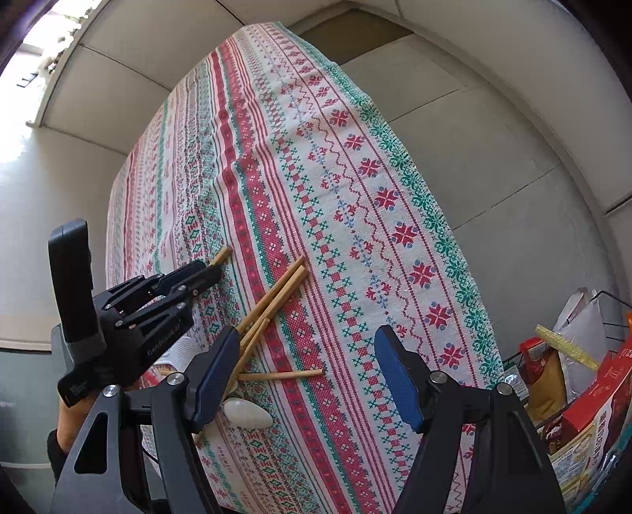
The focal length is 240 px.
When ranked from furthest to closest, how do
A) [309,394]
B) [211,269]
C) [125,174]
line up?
[125,174] > [211,269] > [309,394]

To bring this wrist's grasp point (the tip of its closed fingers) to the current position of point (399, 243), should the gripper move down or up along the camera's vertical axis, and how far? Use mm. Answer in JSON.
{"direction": "up", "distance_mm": 52}

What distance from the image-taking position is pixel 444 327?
134mm

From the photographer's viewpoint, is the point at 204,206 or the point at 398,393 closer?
the point at 398,393

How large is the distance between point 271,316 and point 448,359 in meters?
0.137

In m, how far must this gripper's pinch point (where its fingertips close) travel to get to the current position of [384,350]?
0.044

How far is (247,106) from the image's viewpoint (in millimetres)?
245

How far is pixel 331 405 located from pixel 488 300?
1.273ft

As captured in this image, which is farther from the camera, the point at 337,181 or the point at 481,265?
the point at 481,265

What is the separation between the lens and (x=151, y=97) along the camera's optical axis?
2.185 ft

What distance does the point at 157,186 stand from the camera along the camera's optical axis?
337 mm

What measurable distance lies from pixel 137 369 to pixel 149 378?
240 millimetres

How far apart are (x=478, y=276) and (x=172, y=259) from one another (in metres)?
0.511

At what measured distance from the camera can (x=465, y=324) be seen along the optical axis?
0.128m

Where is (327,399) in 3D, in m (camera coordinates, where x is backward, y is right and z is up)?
(-0.167, 0.014, -0.102)

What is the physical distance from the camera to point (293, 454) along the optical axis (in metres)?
0.174

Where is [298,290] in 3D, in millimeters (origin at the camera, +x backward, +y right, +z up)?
(-188, -8, -19)

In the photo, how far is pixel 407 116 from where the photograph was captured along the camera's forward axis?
472mm

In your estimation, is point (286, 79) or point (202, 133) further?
point (202, 133)

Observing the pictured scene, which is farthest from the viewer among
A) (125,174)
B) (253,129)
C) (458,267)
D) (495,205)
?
(125,174)

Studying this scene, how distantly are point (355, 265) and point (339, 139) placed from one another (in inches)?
4.17

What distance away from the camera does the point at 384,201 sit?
0.161m

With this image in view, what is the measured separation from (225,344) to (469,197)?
1.653 feet

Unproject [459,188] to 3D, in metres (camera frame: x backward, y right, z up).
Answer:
(-0.411, 0.310, 0.162)

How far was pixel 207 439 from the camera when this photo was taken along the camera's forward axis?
0.737 ft

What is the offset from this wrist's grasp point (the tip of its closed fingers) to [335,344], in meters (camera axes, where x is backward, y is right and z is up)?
(-0.040, 0.018, -0.020)

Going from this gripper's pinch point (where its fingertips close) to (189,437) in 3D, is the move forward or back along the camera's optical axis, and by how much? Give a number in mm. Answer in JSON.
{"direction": "back", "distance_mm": 77}
